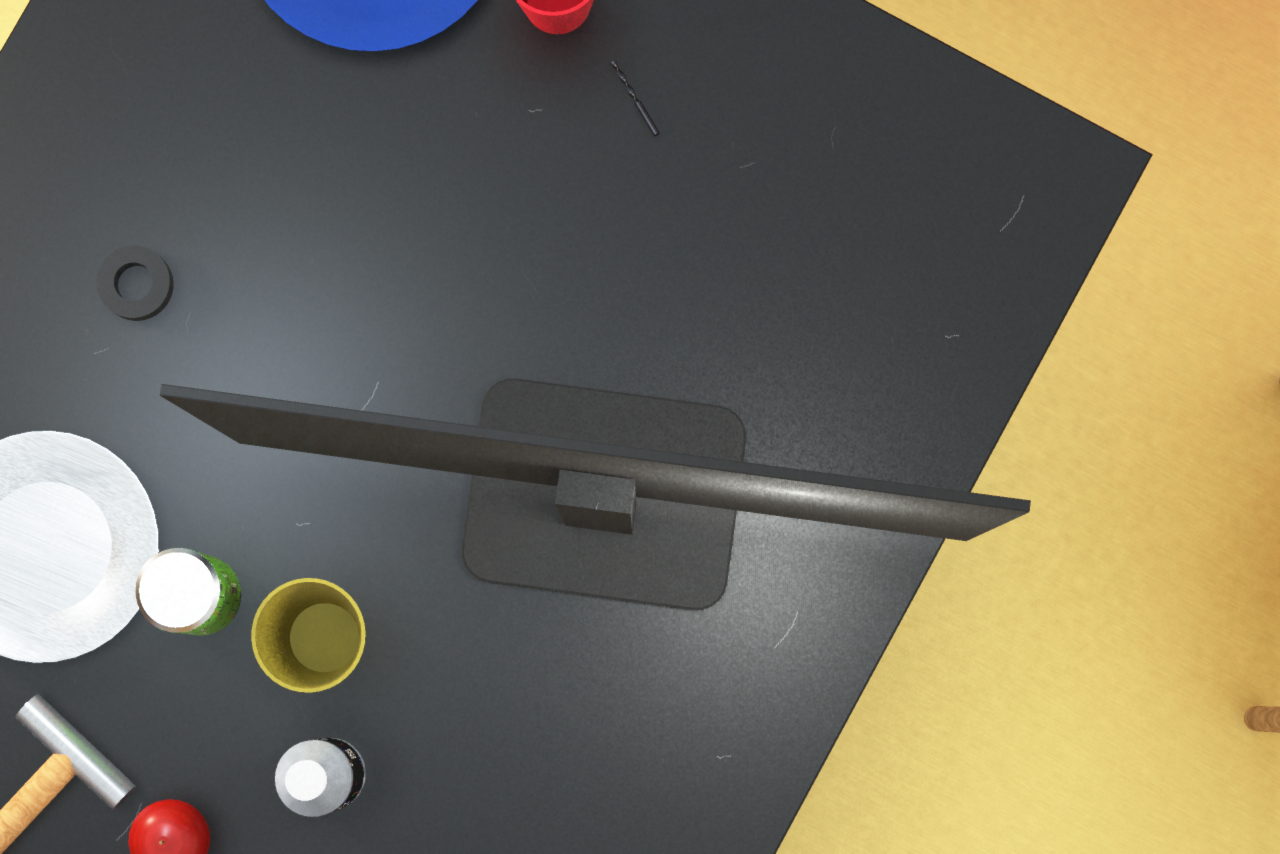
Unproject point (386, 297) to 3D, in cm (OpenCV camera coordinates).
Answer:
(-21.1, -10.8, 227.6)

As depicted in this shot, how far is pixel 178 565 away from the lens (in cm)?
213.4

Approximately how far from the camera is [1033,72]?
311.4 cm

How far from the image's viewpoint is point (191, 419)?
2267 millimetres

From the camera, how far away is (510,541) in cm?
224.7

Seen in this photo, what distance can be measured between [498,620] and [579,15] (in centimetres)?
49.9

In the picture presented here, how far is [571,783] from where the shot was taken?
2.238 meters

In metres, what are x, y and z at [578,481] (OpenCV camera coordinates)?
(-0.045, 0.039, 1.981)

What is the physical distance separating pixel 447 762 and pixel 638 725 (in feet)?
0.522

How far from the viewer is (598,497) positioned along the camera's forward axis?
1.980 meters

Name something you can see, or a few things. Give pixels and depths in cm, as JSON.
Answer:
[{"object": "bottle", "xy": [320, 776], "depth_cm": 207.6}]

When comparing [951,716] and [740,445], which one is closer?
[740,445]

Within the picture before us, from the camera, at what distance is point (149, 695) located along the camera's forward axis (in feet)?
7.367

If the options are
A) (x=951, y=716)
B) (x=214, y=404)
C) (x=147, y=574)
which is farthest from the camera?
(x=951, y=716)

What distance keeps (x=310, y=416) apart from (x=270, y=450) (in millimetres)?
443

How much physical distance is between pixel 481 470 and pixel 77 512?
0.369 metres

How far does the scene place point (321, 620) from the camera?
2247 millimetres

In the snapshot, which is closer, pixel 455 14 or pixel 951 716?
pixel 455 14
